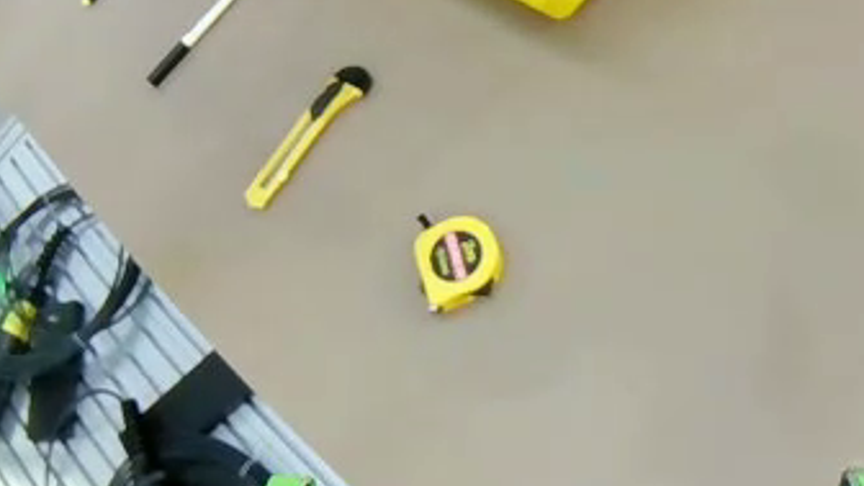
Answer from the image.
In reality, the tape measure is 2.4in wide.
The scene depth at the tape measure is 25.5in.
